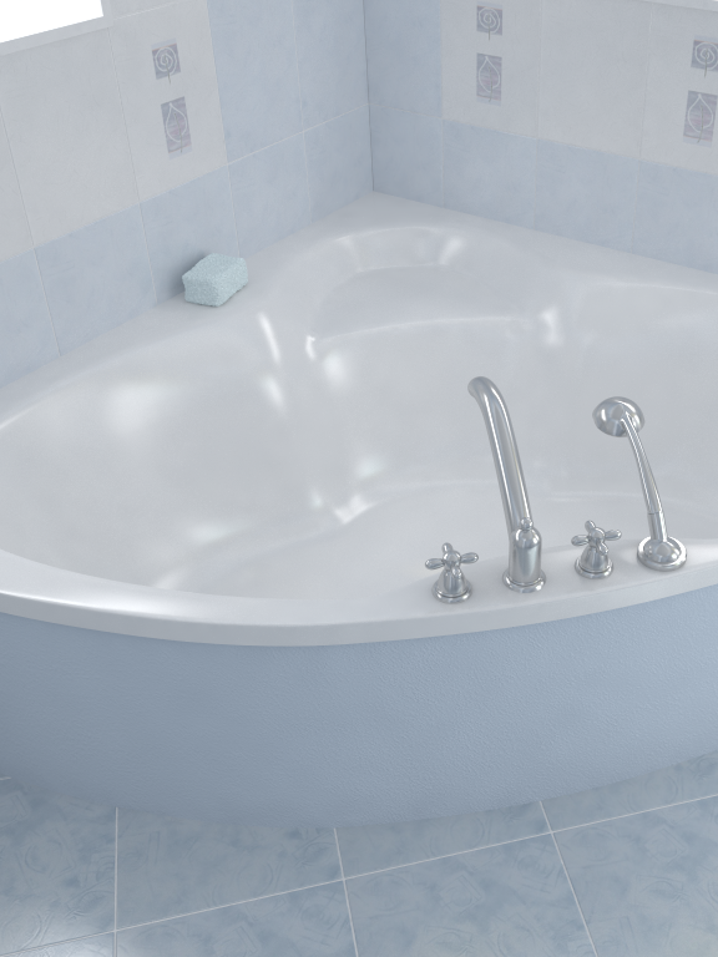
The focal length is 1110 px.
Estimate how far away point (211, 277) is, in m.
2.261
